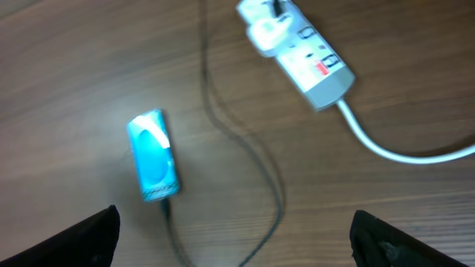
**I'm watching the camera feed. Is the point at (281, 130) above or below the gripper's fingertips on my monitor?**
above

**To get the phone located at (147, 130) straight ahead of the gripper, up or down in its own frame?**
down

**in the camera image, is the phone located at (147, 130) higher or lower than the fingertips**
higher

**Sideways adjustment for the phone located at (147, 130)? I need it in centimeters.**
15.4 cm to the left

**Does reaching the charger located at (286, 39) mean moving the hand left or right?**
right

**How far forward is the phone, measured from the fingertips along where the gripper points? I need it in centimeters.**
30.7 cm

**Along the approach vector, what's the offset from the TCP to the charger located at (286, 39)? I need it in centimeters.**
27.8 cm

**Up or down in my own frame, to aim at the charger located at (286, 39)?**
up

